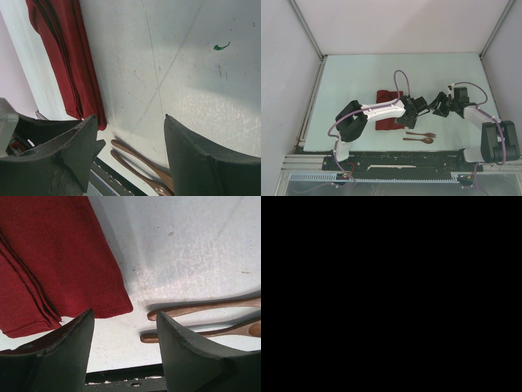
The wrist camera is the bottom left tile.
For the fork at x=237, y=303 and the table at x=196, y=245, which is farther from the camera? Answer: fork
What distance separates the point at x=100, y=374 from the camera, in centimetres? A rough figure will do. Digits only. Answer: 27
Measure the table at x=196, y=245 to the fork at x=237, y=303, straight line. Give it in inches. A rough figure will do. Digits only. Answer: 3
